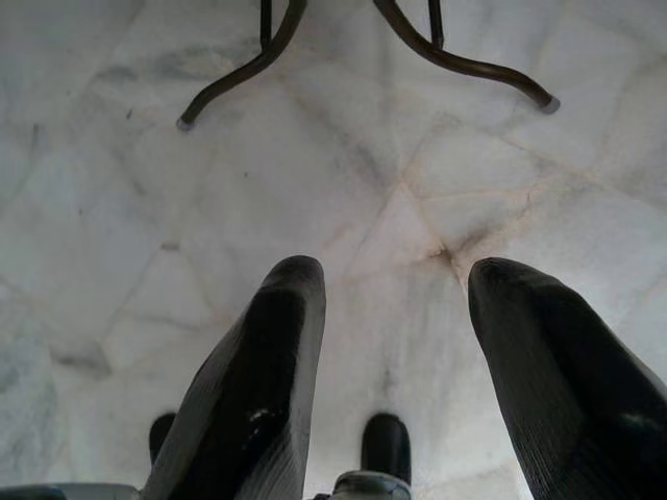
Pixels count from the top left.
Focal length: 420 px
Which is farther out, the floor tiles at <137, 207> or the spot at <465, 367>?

The floor tiles at <137, 207>.

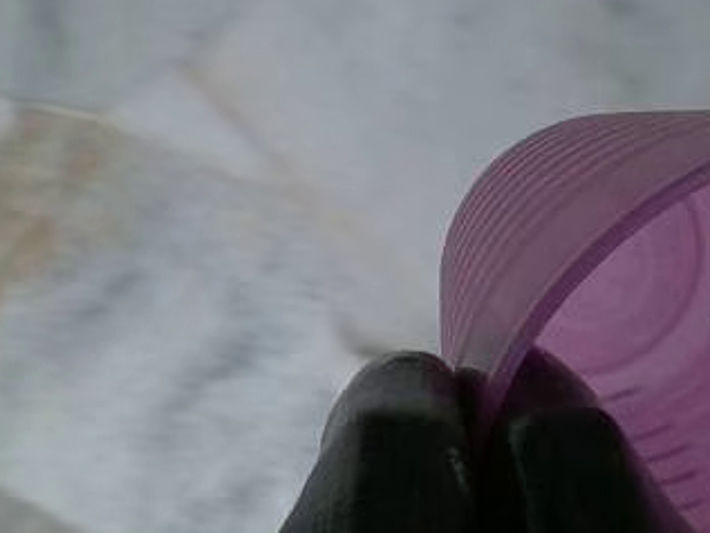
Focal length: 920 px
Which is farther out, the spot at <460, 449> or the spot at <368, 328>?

The spot at <368, 328>.

